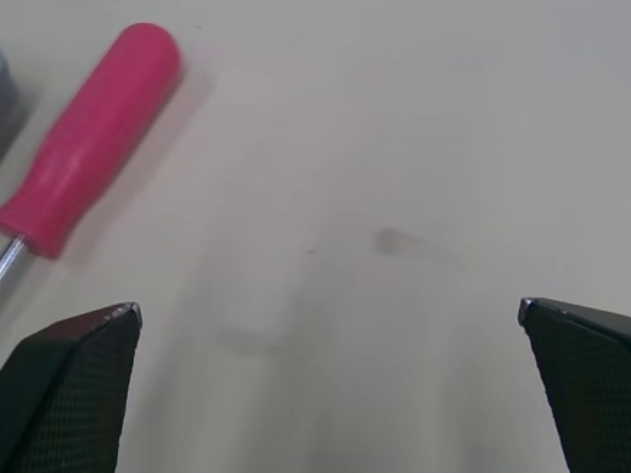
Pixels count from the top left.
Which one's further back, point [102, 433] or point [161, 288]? The more distant is point [161, 288].
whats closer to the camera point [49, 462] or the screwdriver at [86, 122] Point [49, 462] is the nearer one.
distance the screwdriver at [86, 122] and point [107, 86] Looks like 0.6 inches.
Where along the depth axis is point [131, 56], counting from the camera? I'd say 7.4 inches.
